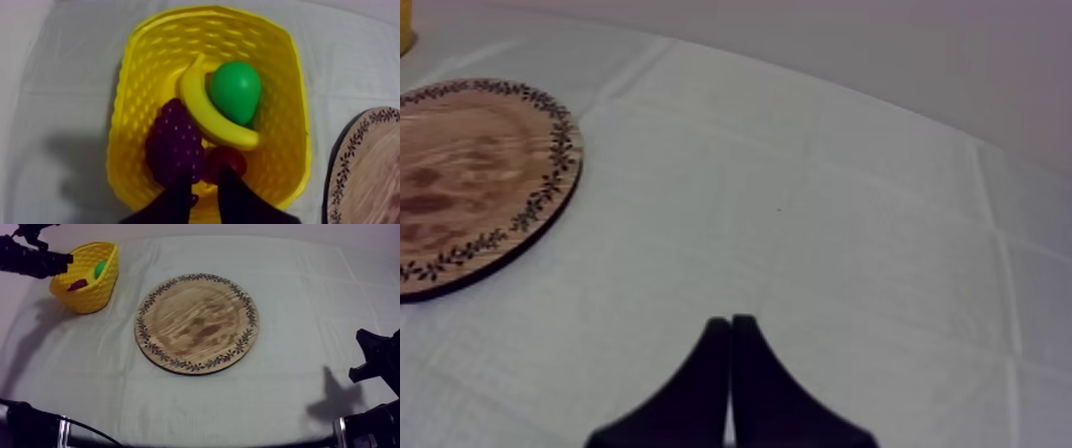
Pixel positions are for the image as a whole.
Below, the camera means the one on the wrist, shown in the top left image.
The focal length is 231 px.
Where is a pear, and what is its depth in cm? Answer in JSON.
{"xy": [235, 92], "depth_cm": 28.6}
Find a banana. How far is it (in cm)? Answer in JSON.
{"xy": [205, 113], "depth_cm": 29.2}
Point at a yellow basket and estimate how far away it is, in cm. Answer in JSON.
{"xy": [155, 59], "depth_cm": 30.1}
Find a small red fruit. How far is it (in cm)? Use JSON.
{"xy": [229, 159], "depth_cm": 27.0}
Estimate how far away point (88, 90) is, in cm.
34.3
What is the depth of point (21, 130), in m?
0.321
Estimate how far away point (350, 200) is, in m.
0.283
